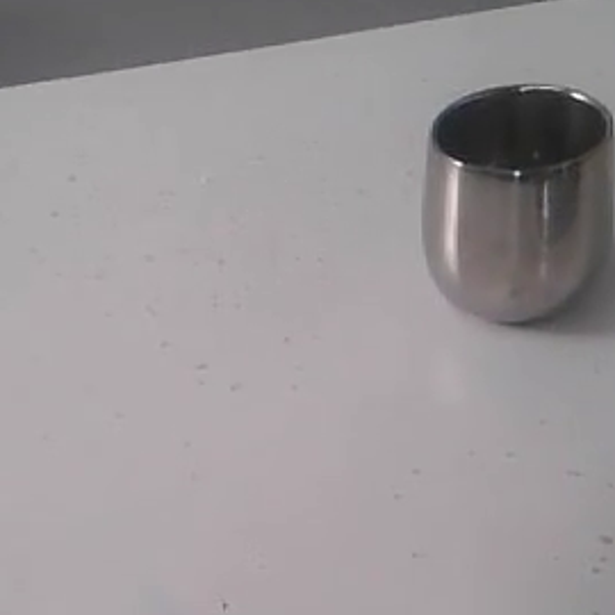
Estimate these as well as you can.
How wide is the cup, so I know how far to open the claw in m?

0.073

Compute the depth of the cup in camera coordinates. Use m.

0.420

